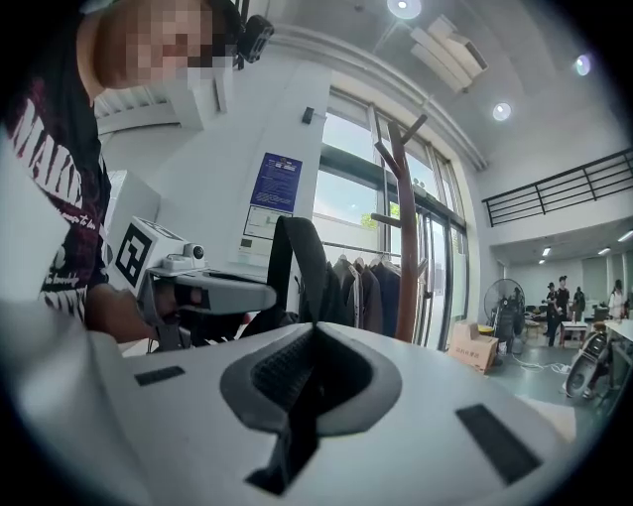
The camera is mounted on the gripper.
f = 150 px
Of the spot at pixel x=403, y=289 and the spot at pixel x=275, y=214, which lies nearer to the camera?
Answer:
spot at pixel x=403, y=289
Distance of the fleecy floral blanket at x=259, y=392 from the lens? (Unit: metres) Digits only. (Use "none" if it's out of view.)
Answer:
none
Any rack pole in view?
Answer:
Yes.
